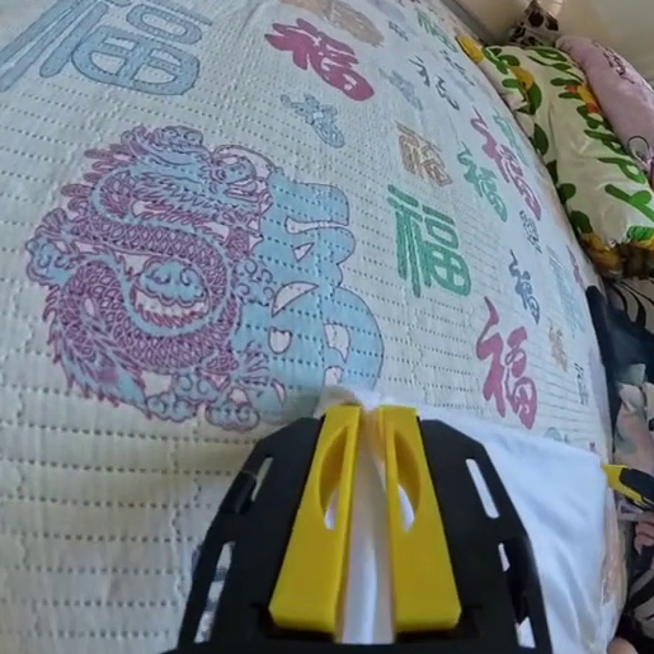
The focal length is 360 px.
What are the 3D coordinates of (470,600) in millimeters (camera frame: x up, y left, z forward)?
(-51, -27, 50)

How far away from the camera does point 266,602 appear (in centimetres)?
5.5

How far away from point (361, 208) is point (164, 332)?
0.17 m

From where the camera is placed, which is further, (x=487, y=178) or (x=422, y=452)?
(x=487, y=178)

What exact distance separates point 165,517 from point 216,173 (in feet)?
0.58

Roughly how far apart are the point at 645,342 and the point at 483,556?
958 millimetres

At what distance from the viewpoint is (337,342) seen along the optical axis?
0.20 m

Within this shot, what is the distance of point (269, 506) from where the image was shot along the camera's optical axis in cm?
7.8

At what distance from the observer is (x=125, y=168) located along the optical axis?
0.16m

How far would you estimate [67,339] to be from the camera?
12.6 cm

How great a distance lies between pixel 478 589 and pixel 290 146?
26.5cm

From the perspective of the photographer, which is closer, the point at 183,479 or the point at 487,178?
the point at 183,479

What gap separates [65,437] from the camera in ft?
0.37

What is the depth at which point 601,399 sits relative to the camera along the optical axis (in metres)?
0.52

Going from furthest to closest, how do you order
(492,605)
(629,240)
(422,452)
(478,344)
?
1. (629,240)
2. (478,344)
3. (422,452)
4. (492,605)

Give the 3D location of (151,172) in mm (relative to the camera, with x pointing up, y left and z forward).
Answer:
(84, 93, 172)

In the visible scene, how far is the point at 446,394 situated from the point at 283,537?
0.644 feet

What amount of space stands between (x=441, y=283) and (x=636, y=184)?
1.00m

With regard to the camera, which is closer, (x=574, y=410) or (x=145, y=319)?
(x=145, y=319)

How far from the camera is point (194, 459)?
0.450ft

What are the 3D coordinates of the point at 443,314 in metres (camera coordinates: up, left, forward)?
(0.012, -0.091, 0.271)

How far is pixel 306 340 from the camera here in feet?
0.62

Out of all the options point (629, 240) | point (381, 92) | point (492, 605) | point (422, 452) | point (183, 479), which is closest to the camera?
point (492, 605)
